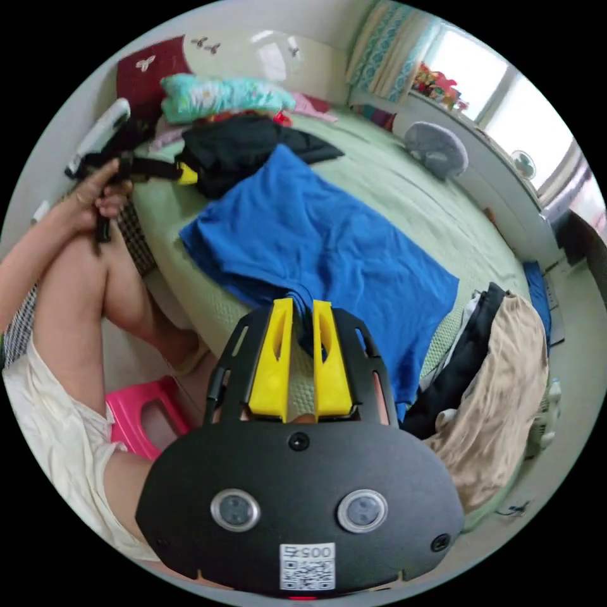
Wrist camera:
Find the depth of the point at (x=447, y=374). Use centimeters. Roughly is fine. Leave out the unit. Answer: 20
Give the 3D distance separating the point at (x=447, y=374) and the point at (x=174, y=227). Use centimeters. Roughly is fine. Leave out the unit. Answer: 57
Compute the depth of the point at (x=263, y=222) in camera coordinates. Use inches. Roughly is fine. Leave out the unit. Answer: 12
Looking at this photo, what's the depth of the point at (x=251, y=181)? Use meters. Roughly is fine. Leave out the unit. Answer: 0.28
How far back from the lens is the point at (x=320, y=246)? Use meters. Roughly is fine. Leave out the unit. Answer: 0.30
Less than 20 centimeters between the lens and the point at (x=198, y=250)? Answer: No
